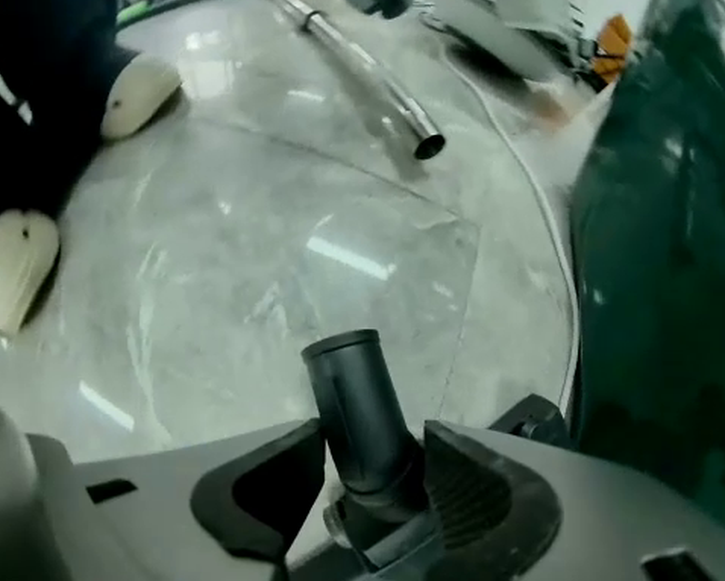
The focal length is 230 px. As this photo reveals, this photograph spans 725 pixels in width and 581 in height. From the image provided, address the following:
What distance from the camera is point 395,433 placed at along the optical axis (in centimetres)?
9.8

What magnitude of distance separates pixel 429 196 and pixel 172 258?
212 mm

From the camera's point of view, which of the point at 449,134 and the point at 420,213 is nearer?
the point at 420,213

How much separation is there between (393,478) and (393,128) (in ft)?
0.944

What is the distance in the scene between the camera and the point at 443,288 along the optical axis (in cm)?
16.8

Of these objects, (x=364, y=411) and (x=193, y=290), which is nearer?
(x=364, y=411)

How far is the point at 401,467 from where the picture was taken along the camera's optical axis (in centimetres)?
9.2

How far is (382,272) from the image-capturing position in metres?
0.163

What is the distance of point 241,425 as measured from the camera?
120mm

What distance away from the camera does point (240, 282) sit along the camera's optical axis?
144mm

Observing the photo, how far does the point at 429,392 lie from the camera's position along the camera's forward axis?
0.145m

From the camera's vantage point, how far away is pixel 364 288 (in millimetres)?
158

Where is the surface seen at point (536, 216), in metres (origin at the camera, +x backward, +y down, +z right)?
(-0.218, -0.088, 0.197)

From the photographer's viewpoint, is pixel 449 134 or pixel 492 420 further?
pixel 449 134

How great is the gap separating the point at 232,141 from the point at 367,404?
23.6 cm

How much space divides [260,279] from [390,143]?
17.6 cm

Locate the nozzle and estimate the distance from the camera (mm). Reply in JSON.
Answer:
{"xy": [358, 399], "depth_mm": 100}

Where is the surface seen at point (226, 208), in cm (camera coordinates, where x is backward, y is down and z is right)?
(-15.7, -6.3, -10.3)
